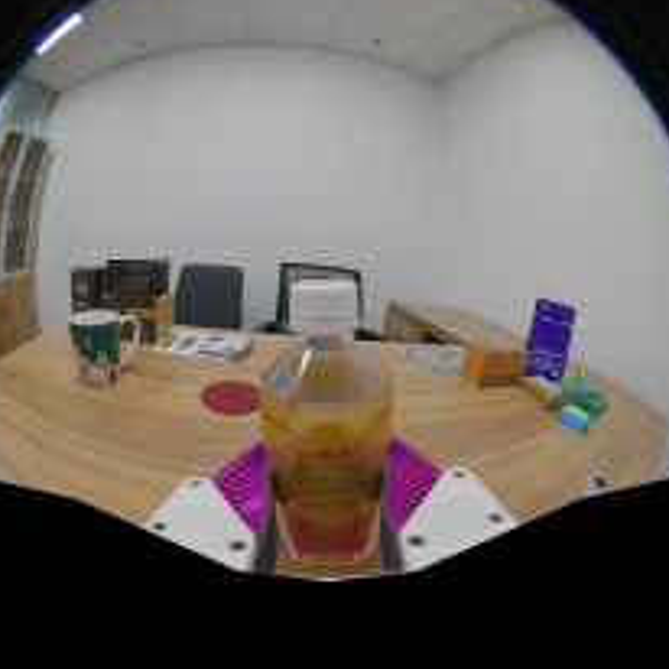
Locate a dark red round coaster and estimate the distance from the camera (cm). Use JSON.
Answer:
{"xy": [228, 394], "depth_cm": 36.3}

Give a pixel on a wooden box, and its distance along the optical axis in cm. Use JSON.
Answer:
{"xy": [492, 365], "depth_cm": 48.6}

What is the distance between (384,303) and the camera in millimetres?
1847

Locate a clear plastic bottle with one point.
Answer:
[326, 443]

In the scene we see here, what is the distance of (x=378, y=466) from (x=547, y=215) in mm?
1367

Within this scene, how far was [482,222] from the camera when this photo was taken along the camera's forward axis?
135.2 cm

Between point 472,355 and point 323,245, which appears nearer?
point 472,355

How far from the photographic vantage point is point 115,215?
1.274 metres

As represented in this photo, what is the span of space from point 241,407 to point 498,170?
1.638 meters

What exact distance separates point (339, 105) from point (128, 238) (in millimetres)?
1614

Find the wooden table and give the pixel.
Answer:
(95, 433)

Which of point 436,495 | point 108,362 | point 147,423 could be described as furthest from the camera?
point 108,362

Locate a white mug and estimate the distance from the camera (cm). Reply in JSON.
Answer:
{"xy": [99, 345], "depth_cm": 27.6}

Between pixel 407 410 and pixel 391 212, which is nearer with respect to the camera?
pixel 407 410

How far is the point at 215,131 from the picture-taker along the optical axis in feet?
4.244

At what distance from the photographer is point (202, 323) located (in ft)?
4.463

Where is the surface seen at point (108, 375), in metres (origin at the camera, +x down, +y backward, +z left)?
(0.061, -0.300, 0.315)

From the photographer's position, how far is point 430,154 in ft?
5.337

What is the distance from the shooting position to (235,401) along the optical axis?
0.353 m

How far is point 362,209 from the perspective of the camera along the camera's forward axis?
1.649 m

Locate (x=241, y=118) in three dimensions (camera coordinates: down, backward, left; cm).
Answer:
(-133.5, -130.5, 57.2)

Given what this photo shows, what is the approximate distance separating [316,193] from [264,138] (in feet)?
1.635

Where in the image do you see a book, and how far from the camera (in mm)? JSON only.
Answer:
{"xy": [206, 345], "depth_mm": 520}
